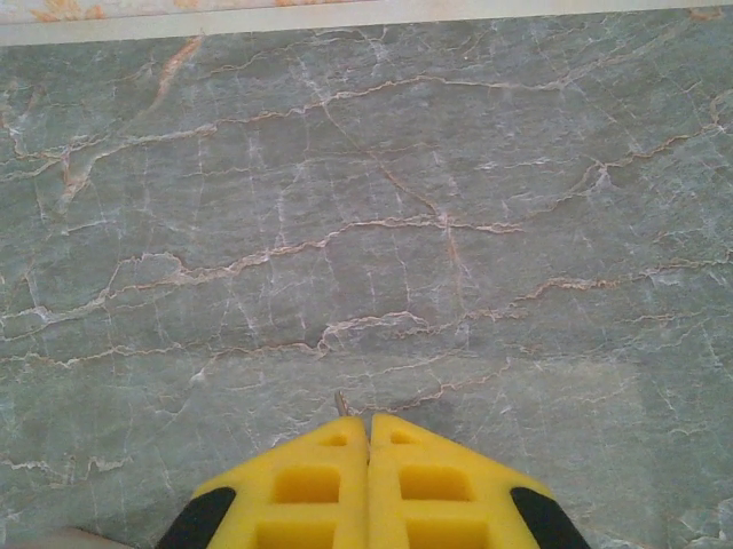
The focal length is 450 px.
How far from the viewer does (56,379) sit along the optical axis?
0.172 metres

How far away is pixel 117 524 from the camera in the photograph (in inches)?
6.03

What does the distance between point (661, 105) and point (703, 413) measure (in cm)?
12.7

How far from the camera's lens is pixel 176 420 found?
0.536ft

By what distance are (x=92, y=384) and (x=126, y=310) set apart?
30 millimetres

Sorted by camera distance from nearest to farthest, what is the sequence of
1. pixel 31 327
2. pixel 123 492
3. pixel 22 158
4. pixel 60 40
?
pixel 123 492
pixel 31 327
pixel 22 158
pixel 60 40

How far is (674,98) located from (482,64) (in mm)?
83

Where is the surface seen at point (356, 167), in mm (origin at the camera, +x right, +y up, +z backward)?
(-6, 44, -192)

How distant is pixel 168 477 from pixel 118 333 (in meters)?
0.059

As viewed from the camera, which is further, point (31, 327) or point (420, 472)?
point (31, 327)

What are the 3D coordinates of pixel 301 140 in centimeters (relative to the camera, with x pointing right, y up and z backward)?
(-3.1, 5.8, -19.9)

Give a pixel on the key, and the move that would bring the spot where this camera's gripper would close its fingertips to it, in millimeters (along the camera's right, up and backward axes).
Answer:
(341, 400), offset (-11, -12, -67)

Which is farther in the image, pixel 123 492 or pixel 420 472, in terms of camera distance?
pixel 123 492

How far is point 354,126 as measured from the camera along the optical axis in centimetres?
20.0

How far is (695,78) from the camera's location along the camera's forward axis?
19.4 cm

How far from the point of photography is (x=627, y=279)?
16.7 cm

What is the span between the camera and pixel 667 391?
15.3 centimetres

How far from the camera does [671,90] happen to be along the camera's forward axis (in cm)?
19.3
